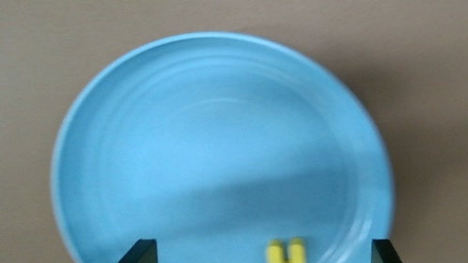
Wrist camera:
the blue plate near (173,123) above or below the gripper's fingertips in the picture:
Above.
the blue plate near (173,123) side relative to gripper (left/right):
Left.
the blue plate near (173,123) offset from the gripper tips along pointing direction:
2.4 in.
